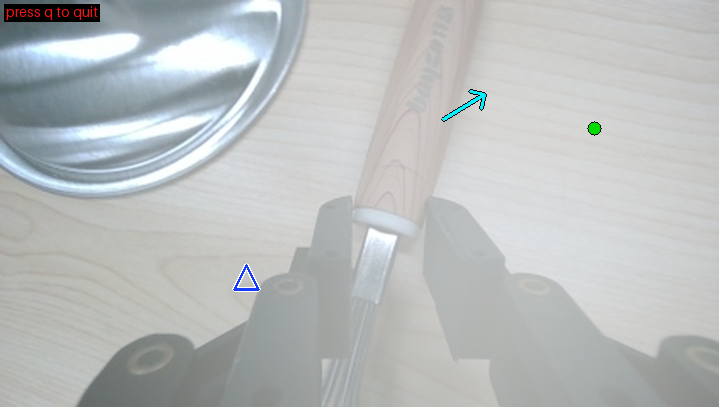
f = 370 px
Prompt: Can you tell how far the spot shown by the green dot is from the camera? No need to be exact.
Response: roughly 0.12 m

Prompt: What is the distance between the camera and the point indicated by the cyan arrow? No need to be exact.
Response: roughly 0.13 m

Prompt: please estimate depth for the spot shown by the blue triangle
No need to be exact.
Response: roughly 0.12 m

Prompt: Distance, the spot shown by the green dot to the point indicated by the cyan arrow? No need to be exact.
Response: roughly 0.04 m

